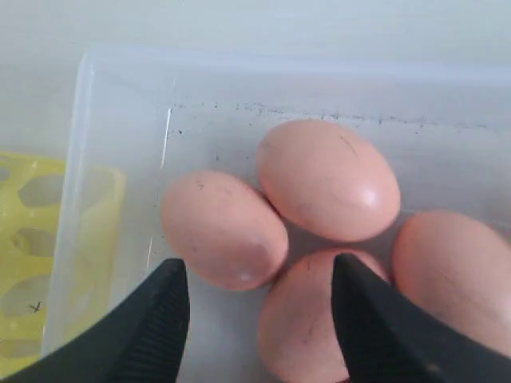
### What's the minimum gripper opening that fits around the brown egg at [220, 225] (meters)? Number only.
0.053

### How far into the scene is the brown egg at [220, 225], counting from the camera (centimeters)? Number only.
14.8

